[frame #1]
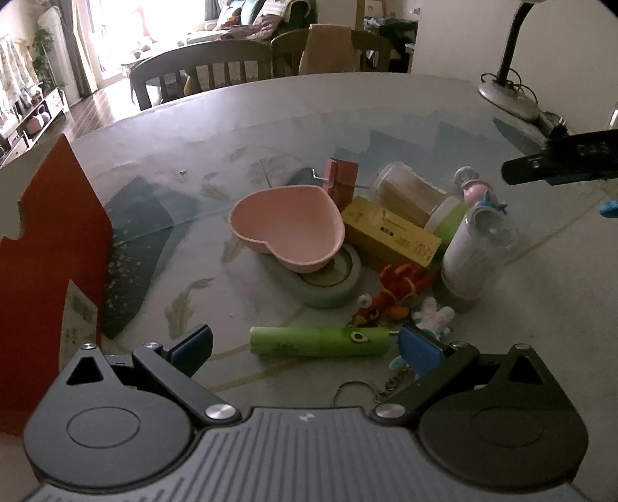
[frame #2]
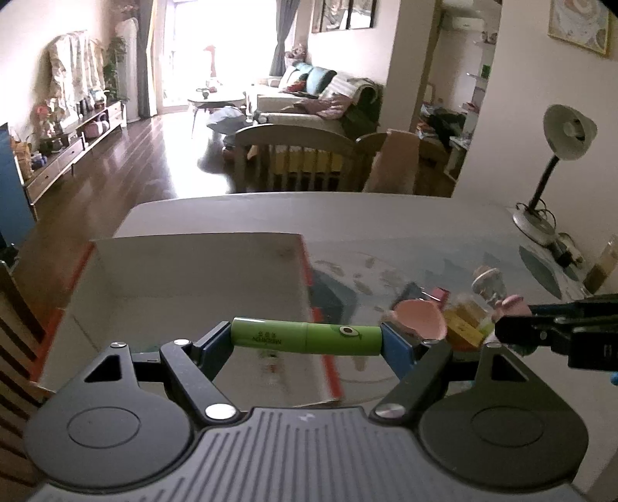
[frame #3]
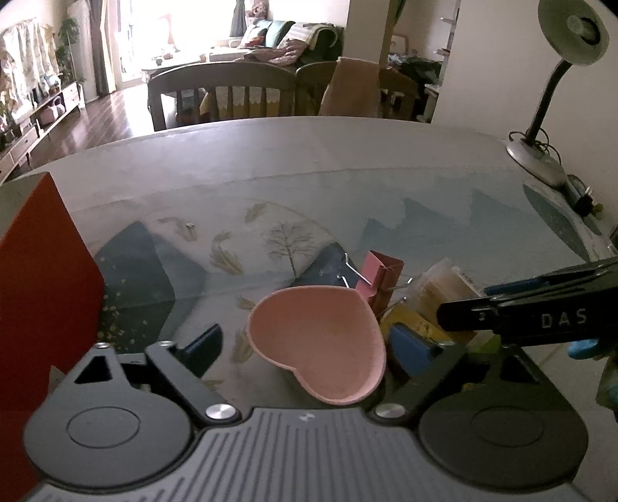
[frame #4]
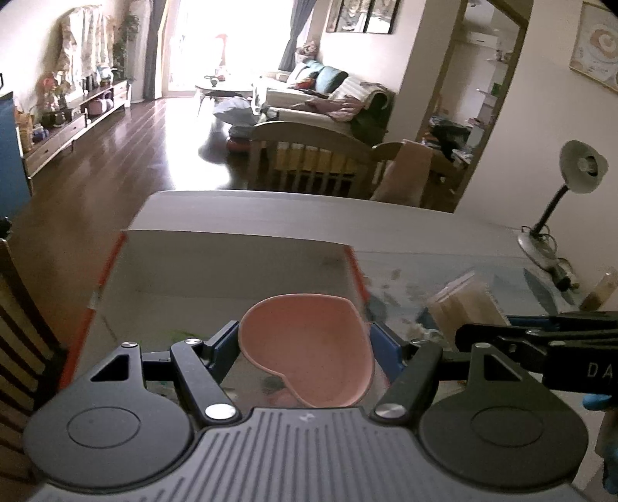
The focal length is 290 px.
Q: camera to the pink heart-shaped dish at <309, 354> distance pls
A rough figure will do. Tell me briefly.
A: Depth: 152 mm.
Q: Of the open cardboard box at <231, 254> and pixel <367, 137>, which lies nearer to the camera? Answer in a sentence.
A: The open cardboard box at <231, 254> is in front.
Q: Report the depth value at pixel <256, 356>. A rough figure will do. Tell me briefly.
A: Around 145 mm.
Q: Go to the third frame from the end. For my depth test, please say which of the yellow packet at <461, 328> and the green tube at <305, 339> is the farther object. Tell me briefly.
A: Looks like the yellow packet.
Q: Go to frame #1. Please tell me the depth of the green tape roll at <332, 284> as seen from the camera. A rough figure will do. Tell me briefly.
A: Roughly 182 mm.
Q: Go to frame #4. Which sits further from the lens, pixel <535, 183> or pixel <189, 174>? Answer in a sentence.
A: It would be pixel <189, 174>.
